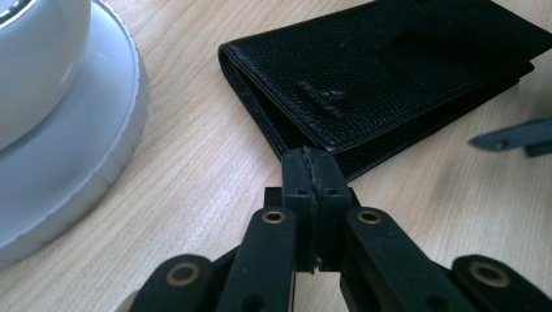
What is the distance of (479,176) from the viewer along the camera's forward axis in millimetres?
157

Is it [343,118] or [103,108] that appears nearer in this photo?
[343,118]

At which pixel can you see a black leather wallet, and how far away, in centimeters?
(391,72), 12.8 centimeters

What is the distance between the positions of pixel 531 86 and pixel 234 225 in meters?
0.227

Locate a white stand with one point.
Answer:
(72, 130)

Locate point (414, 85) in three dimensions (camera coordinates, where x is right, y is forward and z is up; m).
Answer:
(0.060, 0.123, 0.031)

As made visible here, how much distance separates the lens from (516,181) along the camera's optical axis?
0.523 feet

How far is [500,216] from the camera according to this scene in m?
0.147

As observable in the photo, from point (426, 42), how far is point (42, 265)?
8.04 inches

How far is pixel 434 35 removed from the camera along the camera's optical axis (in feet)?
0.513

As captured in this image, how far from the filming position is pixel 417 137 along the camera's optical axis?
15.3 cm

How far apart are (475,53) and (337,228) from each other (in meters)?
0.136

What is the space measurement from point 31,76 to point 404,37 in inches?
6.38

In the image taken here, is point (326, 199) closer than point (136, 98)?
Yes

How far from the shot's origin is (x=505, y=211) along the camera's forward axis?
149 millimetres

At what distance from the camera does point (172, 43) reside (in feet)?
0.544

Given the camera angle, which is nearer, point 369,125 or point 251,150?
point 369,125

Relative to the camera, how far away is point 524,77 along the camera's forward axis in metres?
0.202

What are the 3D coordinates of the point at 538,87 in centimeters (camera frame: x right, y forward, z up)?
(18.6, 19.9, 4.9)
